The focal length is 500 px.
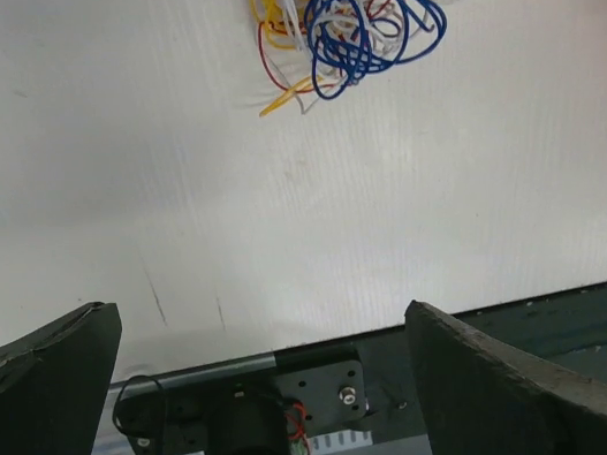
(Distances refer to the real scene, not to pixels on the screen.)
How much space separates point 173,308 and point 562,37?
0.300 m

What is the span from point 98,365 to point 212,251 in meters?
0.208

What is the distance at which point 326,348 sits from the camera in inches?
15.51

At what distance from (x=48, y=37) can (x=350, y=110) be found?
0.566 ft

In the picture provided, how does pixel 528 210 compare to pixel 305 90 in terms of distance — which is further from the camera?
pixel 528 210

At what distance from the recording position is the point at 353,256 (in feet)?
1.163

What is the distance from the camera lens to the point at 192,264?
0.337m

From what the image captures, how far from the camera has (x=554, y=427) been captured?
0.242ft

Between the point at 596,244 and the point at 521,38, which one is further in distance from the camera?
the point at 596,244

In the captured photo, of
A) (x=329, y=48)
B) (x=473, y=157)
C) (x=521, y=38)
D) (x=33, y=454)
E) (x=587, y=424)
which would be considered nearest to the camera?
(x=587, y=424)

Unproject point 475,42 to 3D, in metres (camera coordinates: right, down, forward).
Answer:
(0.098, -0.106, 0.299)

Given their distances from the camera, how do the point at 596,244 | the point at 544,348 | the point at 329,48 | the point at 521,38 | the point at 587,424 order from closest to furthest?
the point at 587,424 → the point at 329,48 → the point at 521,38 → the point at 596,244 → the point at 544,348

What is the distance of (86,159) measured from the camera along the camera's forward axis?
292 millimetres

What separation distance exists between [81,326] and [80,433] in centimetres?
2.6

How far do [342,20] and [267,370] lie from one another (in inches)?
10.17

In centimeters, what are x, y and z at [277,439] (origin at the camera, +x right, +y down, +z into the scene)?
(-2.0, 15.7, 36.3)

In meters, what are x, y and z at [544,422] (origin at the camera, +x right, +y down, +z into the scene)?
(0.036, 0.029, 0.076)

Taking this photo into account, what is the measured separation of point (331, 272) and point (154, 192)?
134 mm

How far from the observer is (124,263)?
328mm

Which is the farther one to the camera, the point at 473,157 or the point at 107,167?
the point at 473,157

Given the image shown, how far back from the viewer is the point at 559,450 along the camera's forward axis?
0.073m

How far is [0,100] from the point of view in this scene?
269mm

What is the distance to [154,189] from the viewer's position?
308 millimetres
